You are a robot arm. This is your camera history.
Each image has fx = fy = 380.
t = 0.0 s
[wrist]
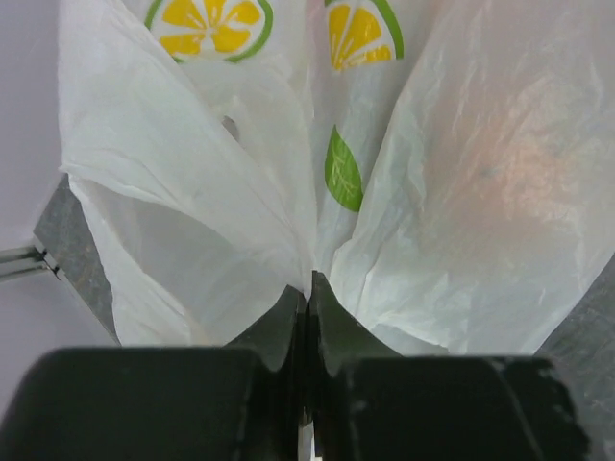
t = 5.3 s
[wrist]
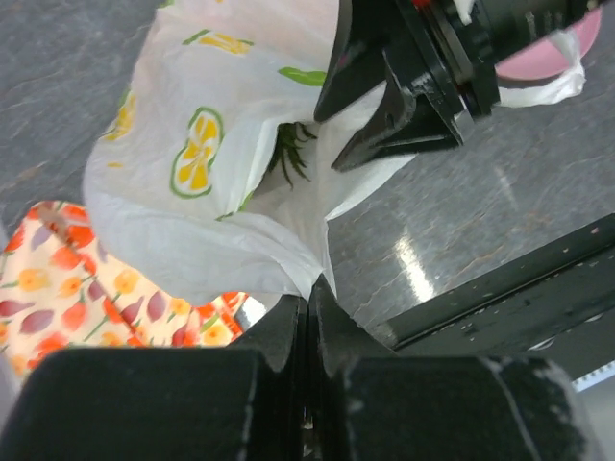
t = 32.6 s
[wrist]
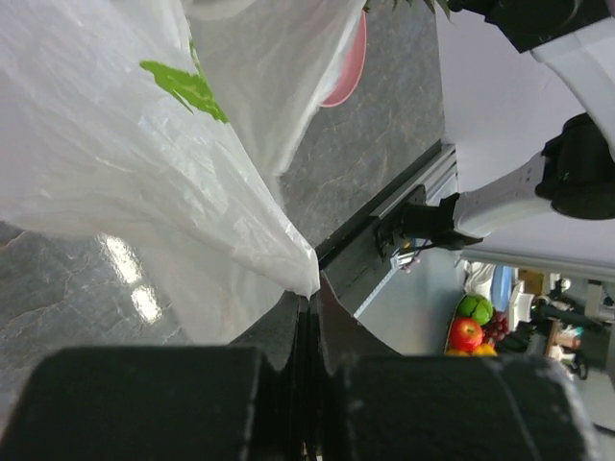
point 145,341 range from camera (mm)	339
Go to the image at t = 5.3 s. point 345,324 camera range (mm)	94
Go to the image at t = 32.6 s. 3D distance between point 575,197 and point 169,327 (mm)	414
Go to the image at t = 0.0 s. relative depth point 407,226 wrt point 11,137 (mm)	-148
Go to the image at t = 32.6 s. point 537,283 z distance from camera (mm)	1543
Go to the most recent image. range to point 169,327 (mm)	357
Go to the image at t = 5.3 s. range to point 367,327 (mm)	427
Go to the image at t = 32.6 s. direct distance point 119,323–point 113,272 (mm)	45
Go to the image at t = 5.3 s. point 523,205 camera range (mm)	450
